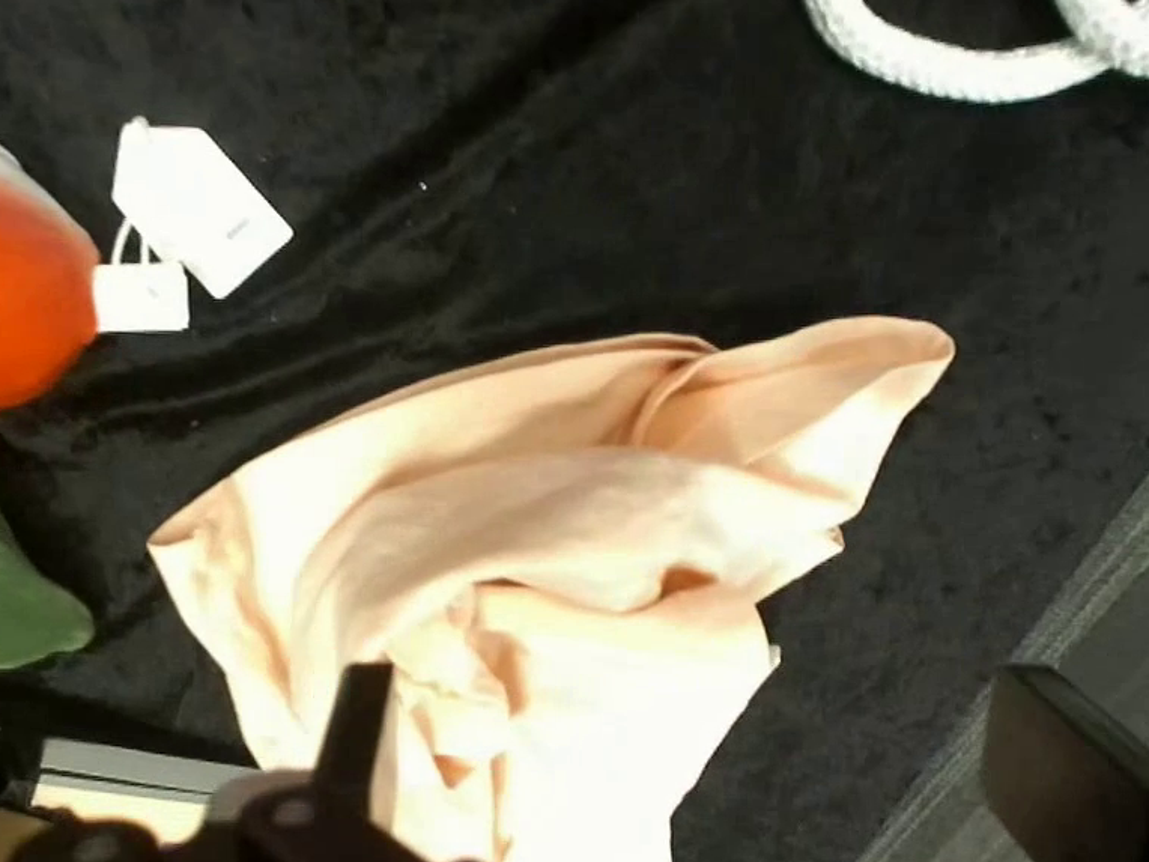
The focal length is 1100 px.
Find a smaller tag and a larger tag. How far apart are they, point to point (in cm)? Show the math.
Smaller tag: pixel (139, 288), depth ≈ 32.6 cm
Larger tag: pixel (199, 212), depth ≈ 34.3 cm
Gap across the image ≈ 3.0 cm
Depth gap = 34.3 - 32.6 = 1.7 cm
Straight-line distance = √(gap across the image² + depth gap²) = √(3.0² + 1.7²) = 3.4 cm
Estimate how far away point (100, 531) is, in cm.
39.4
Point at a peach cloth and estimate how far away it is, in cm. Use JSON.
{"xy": [525, 531], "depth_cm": 33.8}
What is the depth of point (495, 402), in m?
0.366
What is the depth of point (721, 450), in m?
0.358
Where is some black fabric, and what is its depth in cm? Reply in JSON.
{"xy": [560, 170], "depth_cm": 34.3}
